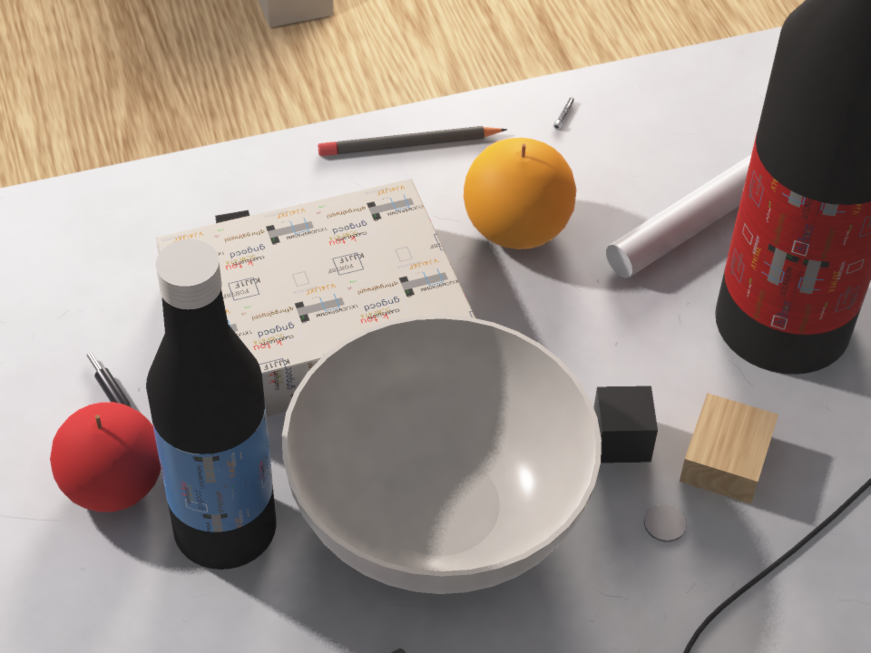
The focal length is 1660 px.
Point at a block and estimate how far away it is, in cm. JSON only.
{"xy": [626, 423], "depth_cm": 98.2}
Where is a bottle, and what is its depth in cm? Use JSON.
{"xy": [209, 417], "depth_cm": 84.2}
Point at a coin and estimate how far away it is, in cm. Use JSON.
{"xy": [665, 522], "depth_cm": 97.6}
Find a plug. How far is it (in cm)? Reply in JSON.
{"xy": [108, 383], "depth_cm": 102.3}
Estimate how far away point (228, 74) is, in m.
2.131
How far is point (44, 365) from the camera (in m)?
1.042
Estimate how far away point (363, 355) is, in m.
0.983
